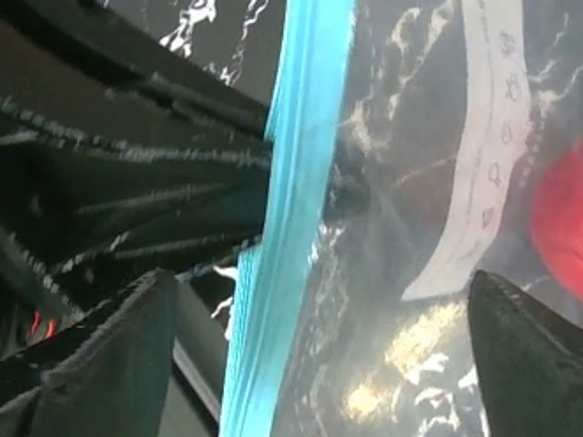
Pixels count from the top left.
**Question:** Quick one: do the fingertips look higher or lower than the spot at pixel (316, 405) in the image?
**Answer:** The fingertips are higher in the image.

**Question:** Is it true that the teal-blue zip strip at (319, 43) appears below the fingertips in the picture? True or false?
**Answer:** False.

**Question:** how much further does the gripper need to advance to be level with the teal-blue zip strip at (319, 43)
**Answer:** 3.4 centimetres or so.

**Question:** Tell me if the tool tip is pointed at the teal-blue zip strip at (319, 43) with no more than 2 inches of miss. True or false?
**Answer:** true

